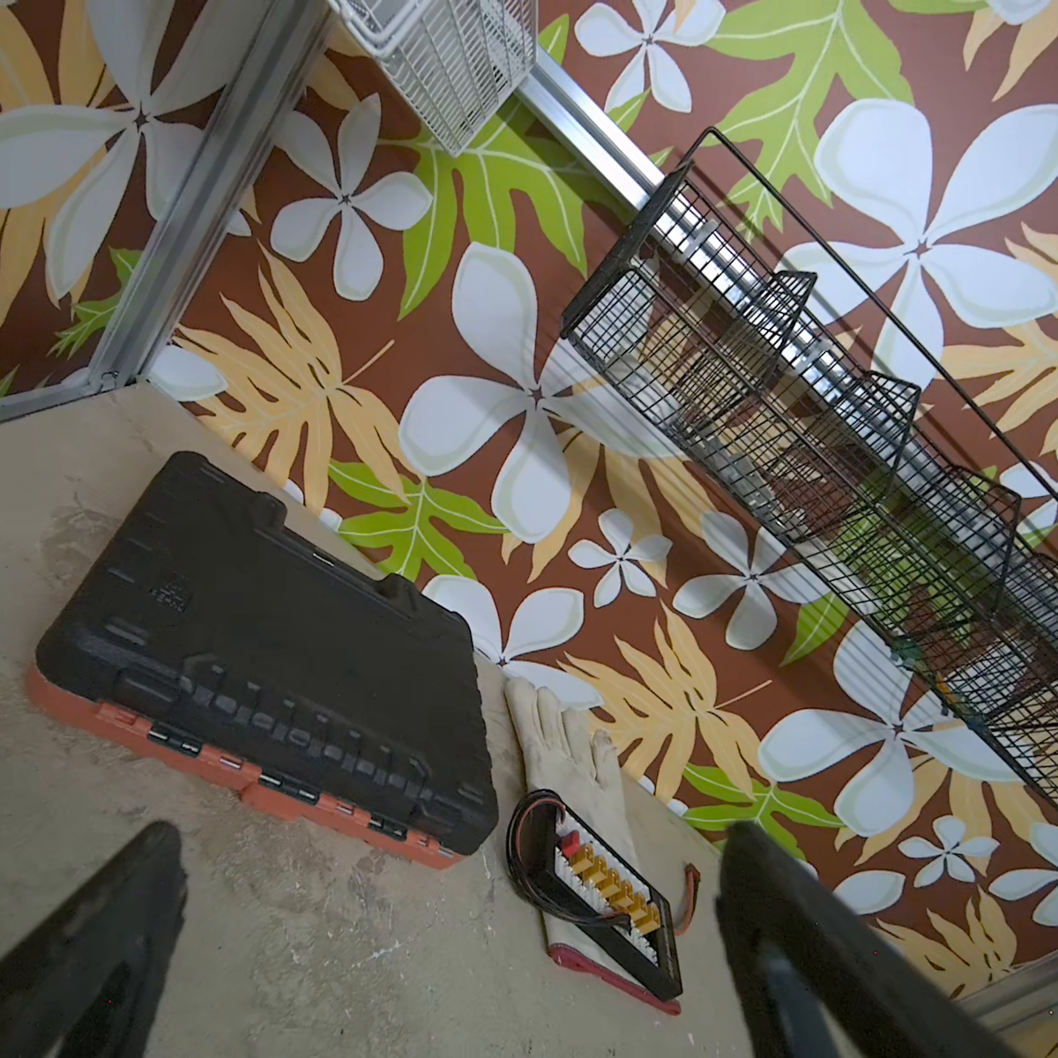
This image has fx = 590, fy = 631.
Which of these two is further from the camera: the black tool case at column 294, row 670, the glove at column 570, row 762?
The glove
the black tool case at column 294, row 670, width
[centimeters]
15.8 centimeters
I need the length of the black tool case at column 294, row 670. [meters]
0.255 meters
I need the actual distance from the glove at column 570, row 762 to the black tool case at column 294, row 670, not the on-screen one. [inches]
12.2 inches
